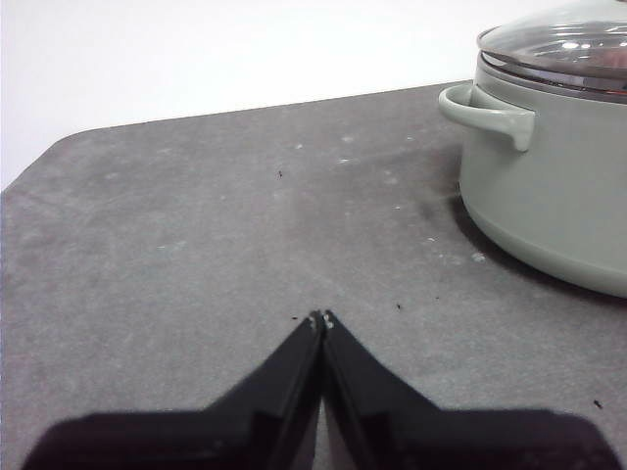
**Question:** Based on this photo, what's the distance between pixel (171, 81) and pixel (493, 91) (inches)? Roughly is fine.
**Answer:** ~22 in

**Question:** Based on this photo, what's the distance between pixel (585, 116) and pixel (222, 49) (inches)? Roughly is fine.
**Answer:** ~23 in

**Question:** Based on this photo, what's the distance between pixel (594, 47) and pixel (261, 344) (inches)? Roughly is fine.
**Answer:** ~14 in

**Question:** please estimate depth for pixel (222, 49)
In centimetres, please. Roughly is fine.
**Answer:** ~70 cm

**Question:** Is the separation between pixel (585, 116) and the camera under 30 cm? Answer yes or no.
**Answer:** yes

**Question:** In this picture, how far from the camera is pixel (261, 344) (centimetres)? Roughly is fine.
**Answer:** ~29 cm

